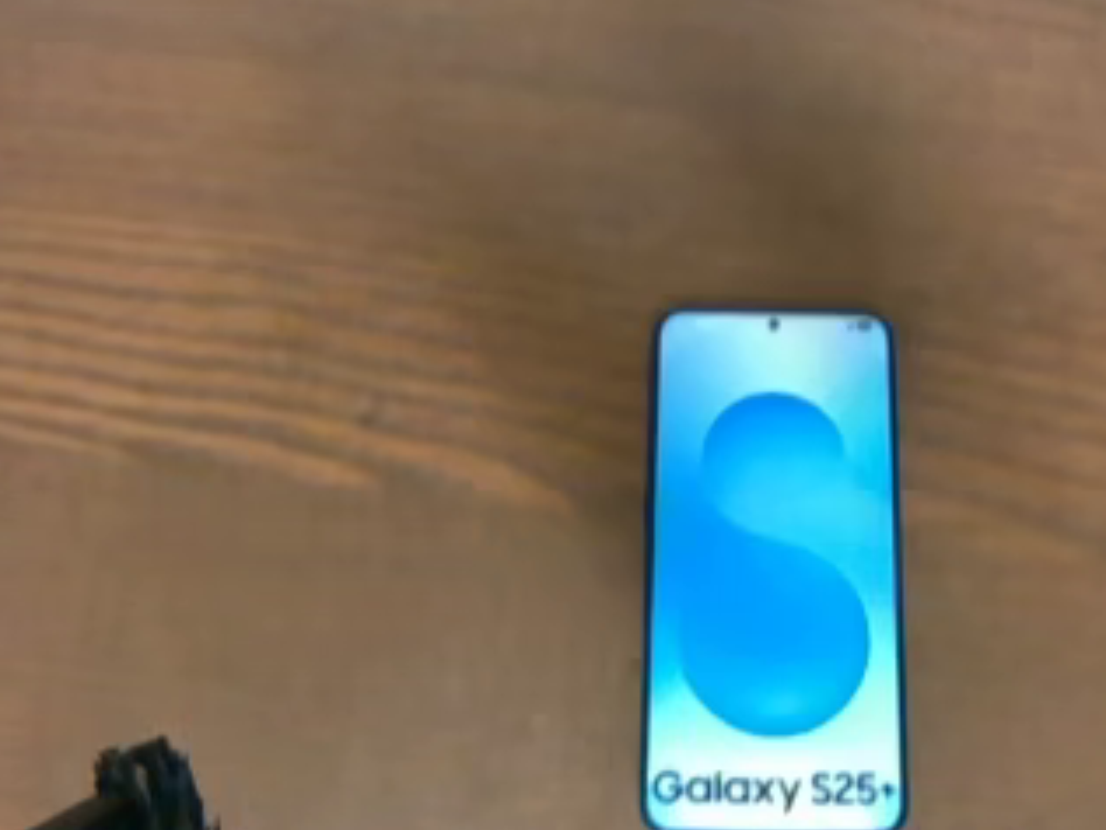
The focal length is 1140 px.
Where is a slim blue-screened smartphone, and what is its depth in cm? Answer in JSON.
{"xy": [771, 691], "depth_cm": 32.6}
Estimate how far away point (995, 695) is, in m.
0.34
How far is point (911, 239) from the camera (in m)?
0.38
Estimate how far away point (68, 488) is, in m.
0.34
